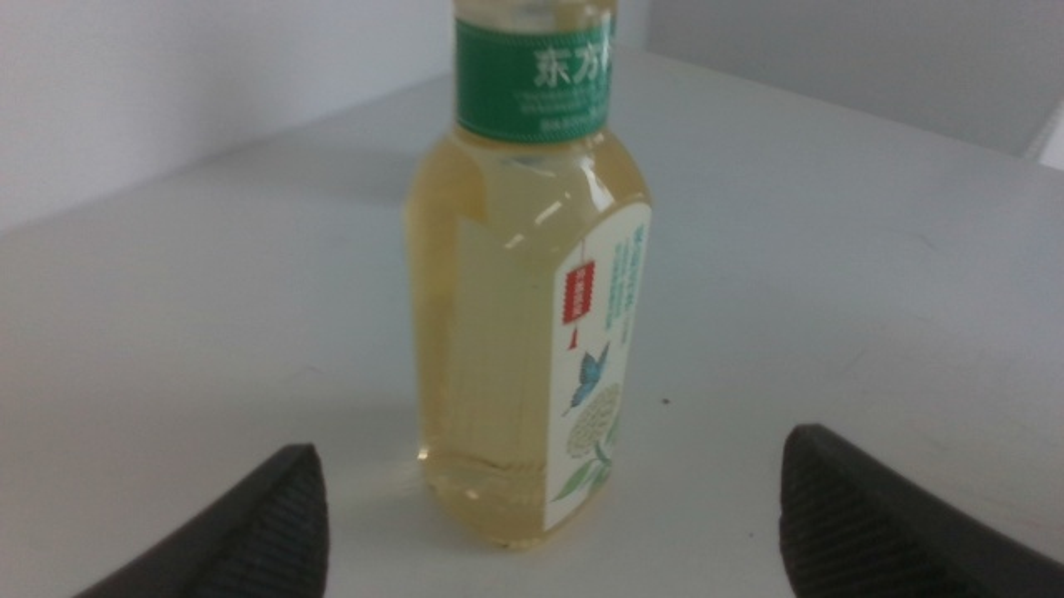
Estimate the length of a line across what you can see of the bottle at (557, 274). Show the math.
Physical size: about 6.7 cm
Edge pixels: (411, 274), (639, 274)
Size in the image = 639 - 411 = 228 px
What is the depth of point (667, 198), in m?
0.47
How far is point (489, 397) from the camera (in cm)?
22.7
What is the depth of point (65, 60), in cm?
40.6
